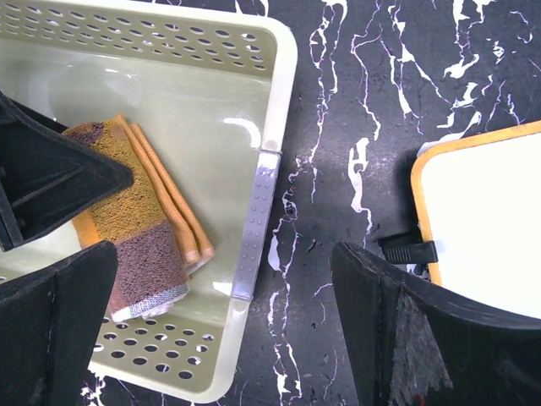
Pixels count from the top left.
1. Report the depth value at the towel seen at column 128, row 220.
approximately 0.229 m
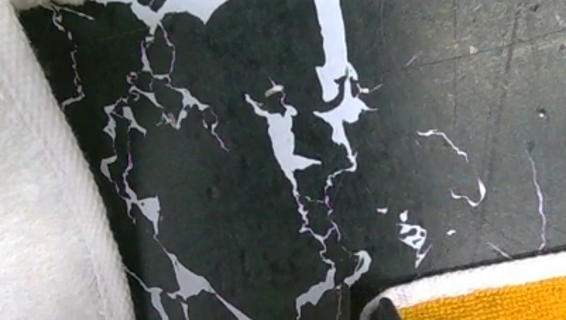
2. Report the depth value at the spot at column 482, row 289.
approximately 0.143 m
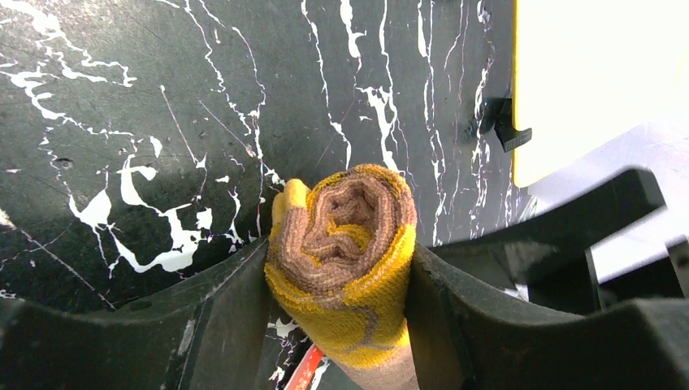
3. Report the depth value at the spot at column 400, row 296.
approximately 0.122 m
